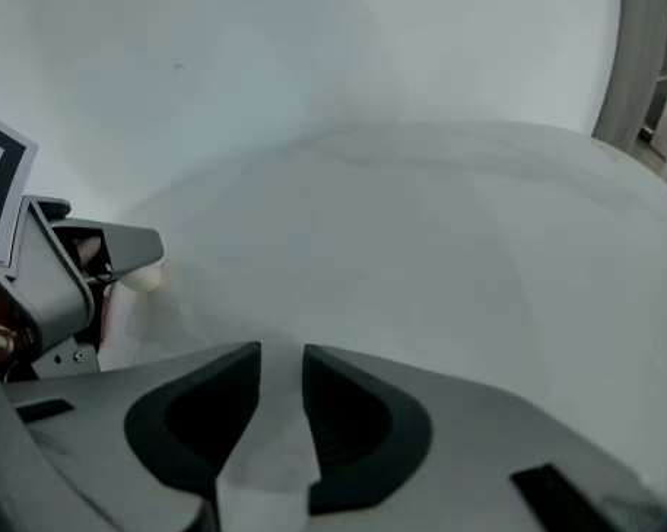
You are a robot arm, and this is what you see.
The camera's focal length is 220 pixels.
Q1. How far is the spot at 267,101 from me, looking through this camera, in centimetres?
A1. 19 cm

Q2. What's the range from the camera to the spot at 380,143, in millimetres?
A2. 198 mm

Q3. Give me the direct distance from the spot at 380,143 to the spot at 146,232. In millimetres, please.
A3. 218 mm

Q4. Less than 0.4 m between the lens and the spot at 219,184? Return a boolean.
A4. True

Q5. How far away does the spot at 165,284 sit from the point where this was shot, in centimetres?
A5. 16 cm

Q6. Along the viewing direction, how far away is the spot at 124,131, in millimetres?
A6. 155 mm

